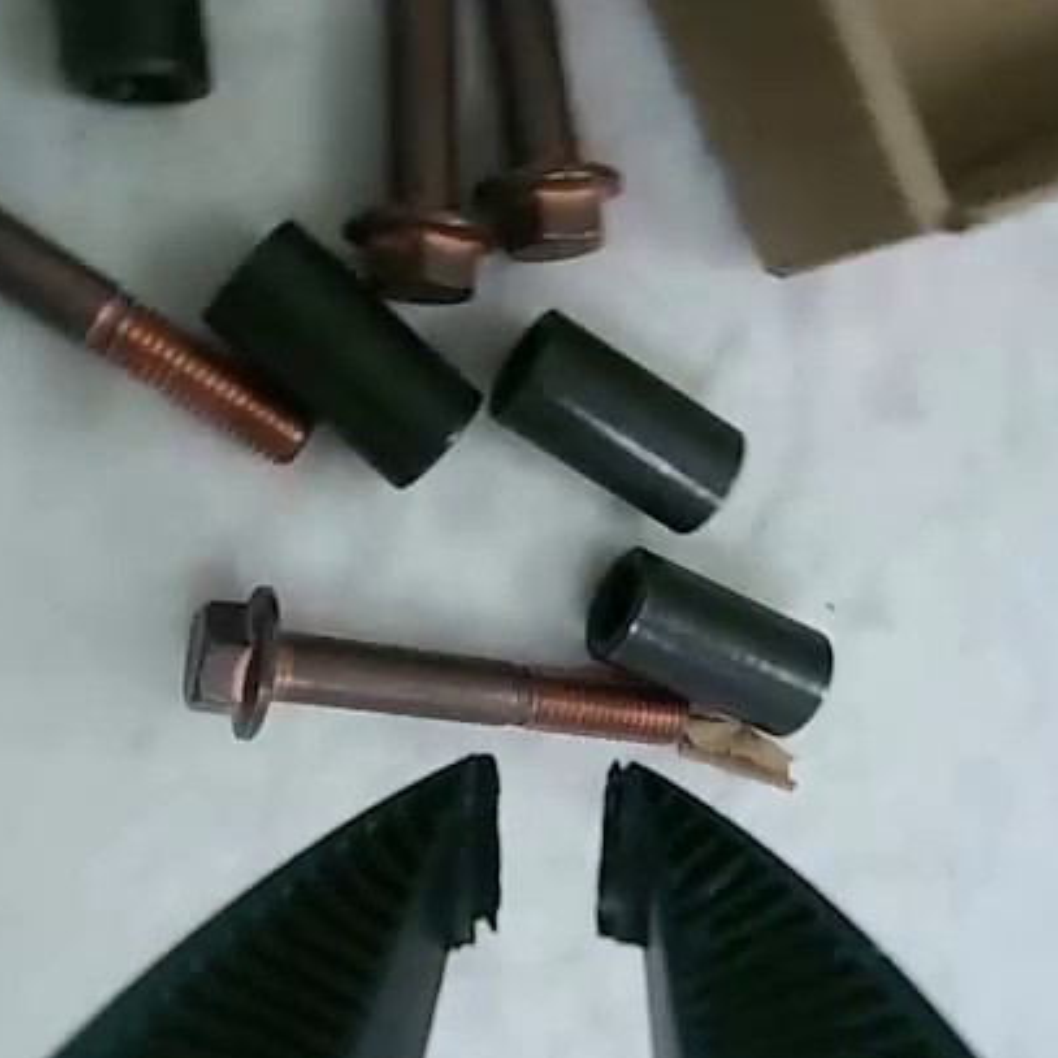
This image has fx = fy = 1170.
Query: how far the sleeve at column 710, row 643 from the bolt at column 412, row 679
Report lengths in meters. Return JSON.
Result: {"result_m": 0.045}
